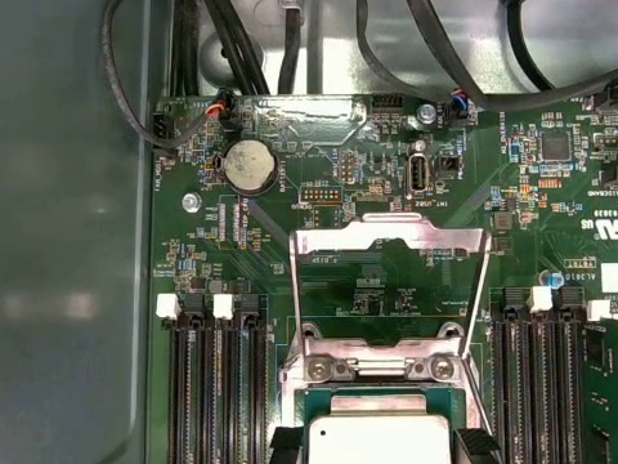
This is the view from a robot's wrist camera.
Give the depth of the surface at (x=200, y=395) relative to the camera. Its depth is about 0.197 meters.
Give me the range from the camera to the surface at (x=188, y=420). Around 0.198 meters.
Please determine how far apart the surface at (x=200, y=395) and the surface at (x=216, y=200) are. approx 0.076 meters
Camera-to-surface at (x=585, y=463) range? Estimated at 0.181 meters.
What depth does the camera see the surface at (x=263, y=460) at? Estimated at 0.194 meters.
How much extra distance from the camera does the surface at (x=216, y=200) have compared with the surface at (x=573, y=290)? Something like 0.030 meters.
